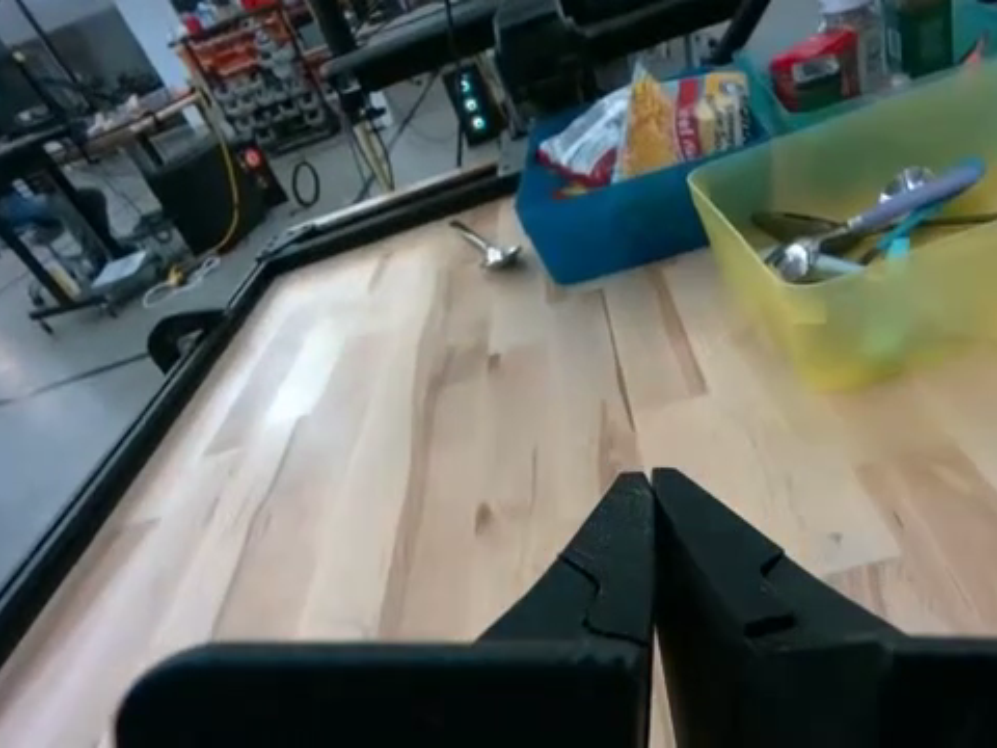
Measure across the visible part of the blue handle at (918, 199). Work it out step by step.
Real size: about 9.3 cm
Edges: (853, 232), (983, 167)
Size in pixels = sqrt((983 - 853)^2 + (232 - 167)^2) = 145 px
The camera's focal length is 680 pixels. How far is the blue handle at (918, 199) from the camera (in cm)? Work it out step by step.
Depth = focal length * real size / size in pixels = 680 * 9.3 / 145 = 43.6 cm
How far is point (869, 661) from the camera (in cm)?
3.7
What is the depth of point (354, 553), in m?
0.343
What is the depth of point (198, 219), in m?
4.108
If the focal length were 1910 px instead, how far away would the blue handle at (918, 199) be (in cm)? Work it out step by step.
Depth = focal length * real size / size in pixels = 1910 * 9.3 / 145 = 122.5 cm
